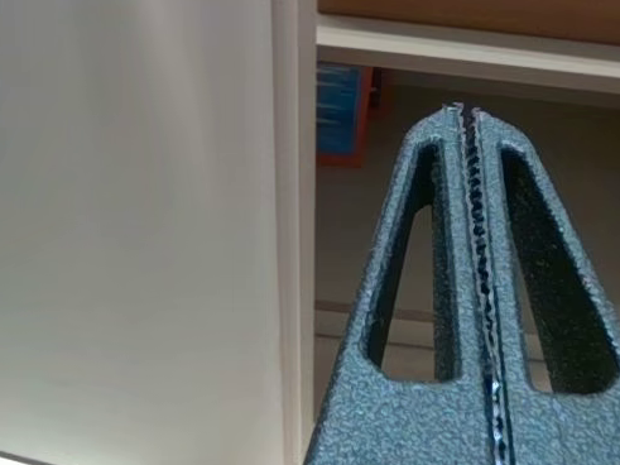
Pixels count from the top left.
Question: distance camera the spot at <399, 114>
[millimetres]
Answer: Looks like 1189 millimetres.

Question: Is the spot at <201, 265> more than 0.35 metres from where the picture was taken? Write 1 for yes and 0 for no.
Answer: 1

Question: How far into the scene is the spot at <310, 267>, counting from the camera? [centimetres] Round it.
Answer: The depth is 63 centimetres.

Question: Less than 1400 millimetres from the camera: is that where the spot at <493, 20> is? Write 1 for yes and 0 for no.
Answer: 1

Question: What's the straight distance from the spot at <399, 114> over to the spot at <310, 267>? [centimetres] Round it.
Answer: Approximately 61 centimetres.

